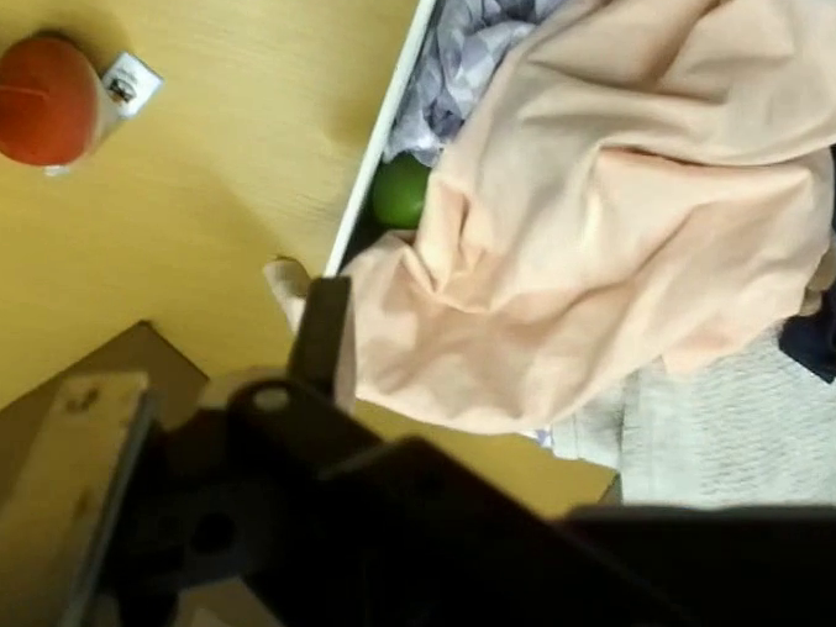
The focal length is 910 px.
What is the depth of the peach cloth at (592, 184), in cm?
48.8
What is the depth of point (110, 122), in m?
0.606
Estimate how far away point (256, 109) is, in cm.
59.1
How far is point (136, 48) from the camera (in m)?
0.577
